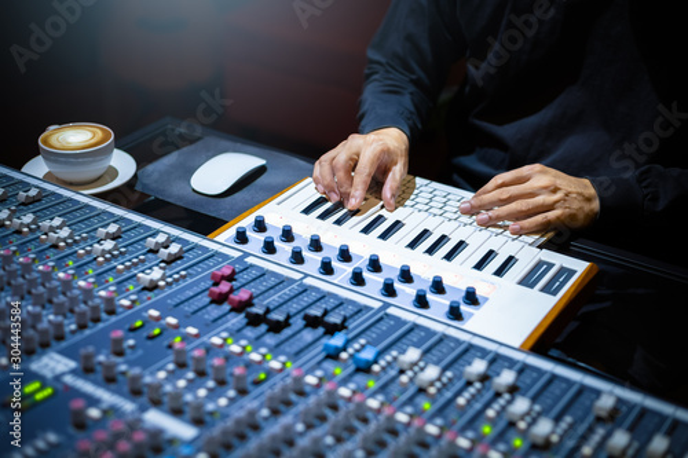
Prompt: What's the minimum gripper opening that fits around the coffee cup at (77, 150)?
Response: Best guess: 0.09 meters.

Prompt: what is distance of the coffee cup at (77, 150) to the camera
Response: Roughly 1.30 meters.

